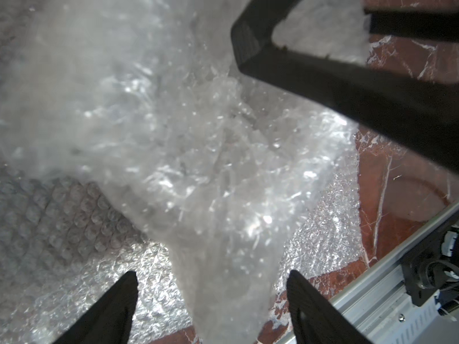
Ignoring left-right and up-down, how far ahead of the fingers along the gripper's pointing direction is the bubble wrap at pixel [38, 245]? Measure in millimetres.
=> Roughly 30 mm.
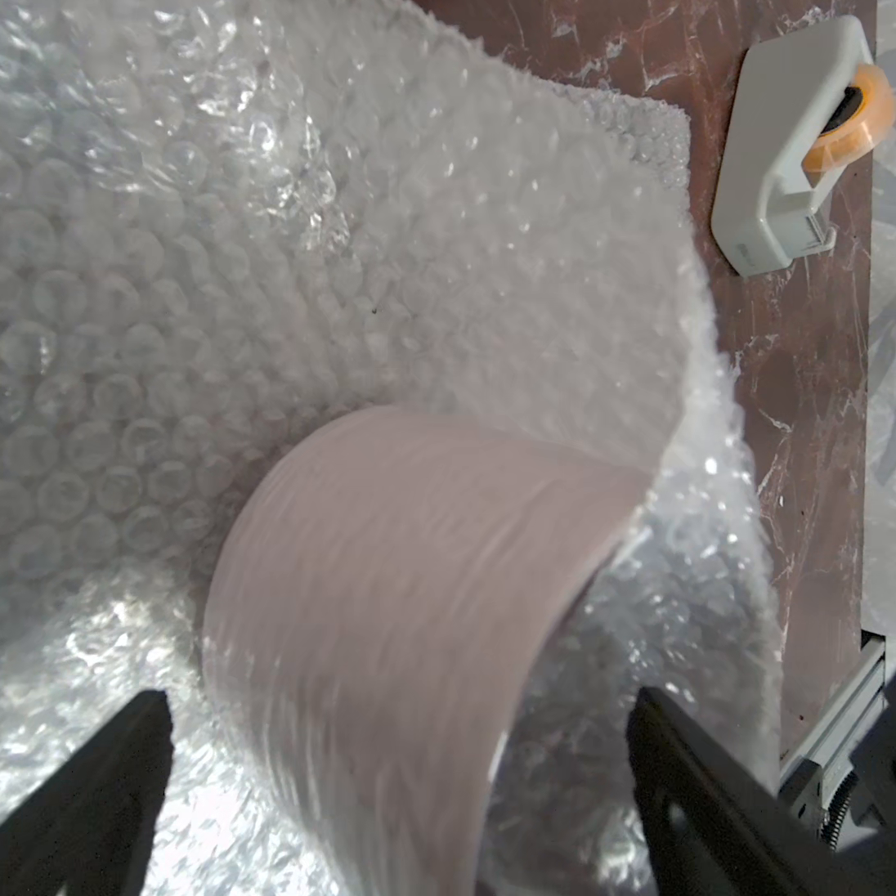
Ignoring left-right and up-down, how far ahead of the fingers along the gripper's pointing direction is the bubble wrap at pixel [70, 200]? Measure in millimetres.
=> Roughly 59 mm.
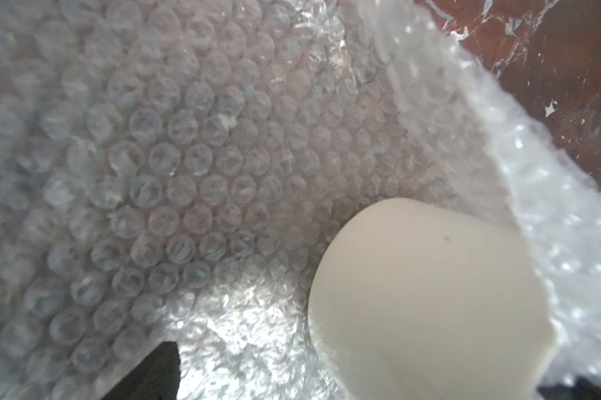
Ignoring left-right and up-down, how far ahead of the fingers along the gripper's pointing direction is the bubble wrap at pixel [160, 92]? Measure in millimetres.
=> Roughly 33 mm.
